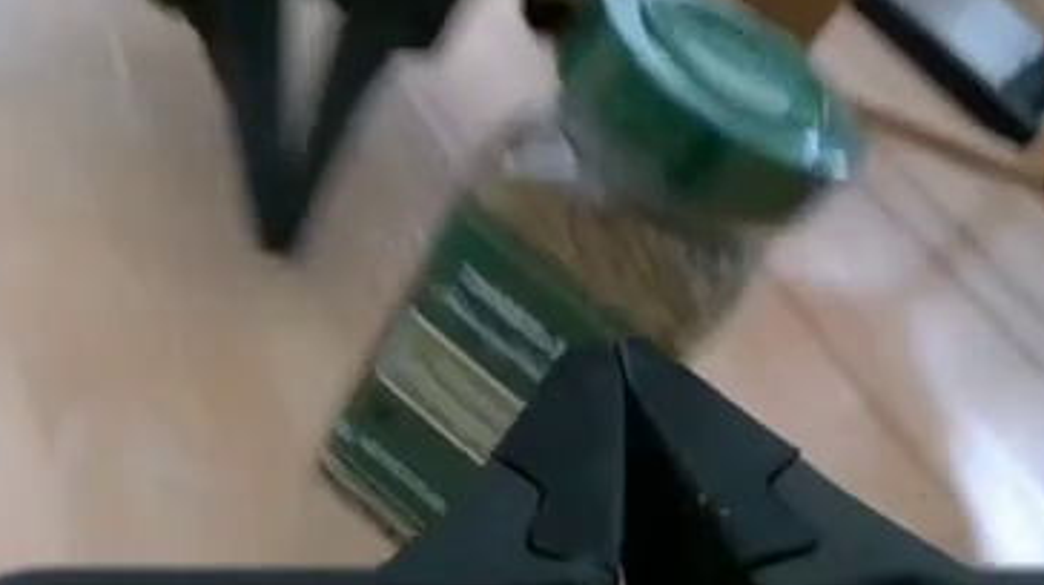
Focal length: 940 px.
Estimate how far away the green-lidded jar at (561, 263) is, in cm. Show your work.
Real size ≈ 3.9 cm
Opposite edges: (460, 201), (692, 344)
Size in pixels = √((692 − 460)² + (344 − 201)²) = 273 px
Depth = focal length × real size ÷ size in pixels = 940 × 3.9 ÷ 273 = 13.4 cm
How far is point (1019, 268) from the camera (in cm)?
42.7
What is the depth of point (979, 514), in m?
0.271
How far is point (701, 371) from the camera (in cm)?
25.9
